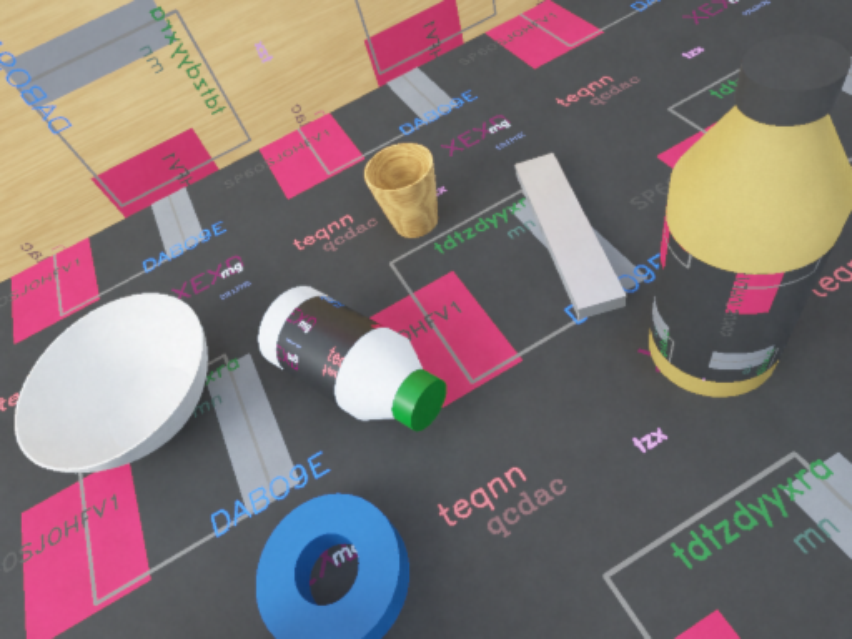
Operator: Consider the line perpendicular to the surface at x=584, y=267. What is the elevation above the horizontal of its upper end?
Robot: 90 deg
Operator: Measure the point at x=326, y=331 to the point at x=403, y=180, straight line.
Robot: 148 millimeters
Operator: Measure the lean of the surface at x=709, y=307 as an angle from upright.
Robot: 0 deg
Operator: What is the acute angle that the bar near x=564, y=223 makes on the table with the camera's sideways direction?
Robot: 79 deg
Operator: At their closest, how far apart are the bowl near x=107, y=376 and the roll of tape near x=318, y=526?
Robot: 83 millimeters
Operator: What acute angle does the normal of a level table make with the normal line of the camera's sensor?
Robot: 38 deg
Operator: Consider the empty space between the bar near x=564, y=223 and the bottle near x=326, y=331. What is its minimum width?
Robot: 90 millimeters
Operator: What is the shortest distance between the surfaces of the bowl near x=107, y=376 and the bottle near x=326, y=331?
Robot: 32 millimeters
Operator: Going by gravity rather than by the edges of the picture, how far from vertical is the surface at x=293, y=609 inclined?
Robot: 90 deg
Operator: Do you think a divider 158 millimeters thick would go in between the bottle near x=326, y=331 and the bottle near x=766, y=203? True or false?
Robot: false
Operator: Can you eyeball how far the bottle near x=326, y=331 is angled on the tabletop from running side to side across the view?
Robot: 37 deg
